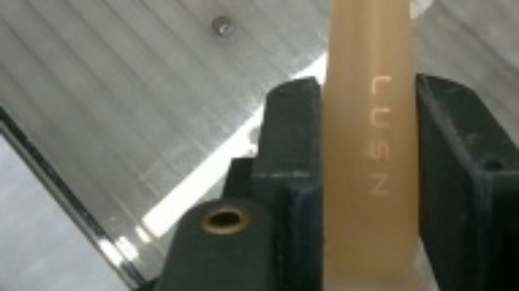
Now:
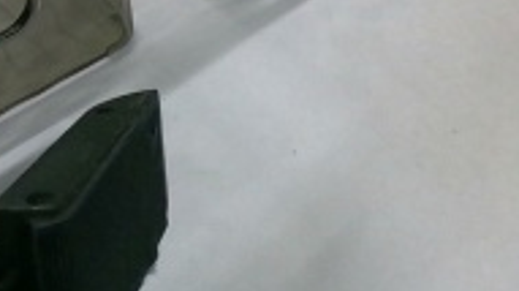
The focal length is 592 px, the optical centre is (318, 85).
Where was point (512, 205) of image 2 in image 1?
out of view
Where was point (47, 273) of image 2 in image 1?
on the gripper
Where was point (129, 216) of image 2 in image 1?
on the gripper
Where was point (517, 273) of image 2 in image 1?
out of view
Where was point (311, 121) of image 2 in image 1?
out of view
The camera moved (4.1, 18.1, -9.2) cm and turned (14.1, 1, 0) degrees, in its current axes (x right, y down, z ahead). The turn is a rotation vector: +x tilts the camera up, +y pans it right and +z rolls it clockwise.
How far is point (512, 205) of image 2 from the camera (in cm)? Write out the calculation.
Match in image 1: out of view, so can't triangulate
Estimated depth ≈ 18.7 cm
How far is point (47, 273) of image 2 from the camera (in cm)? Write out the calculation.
Match in image 1: it moves with the camera, so can't triangulate
Estimated depth ≈ 6.4 cm
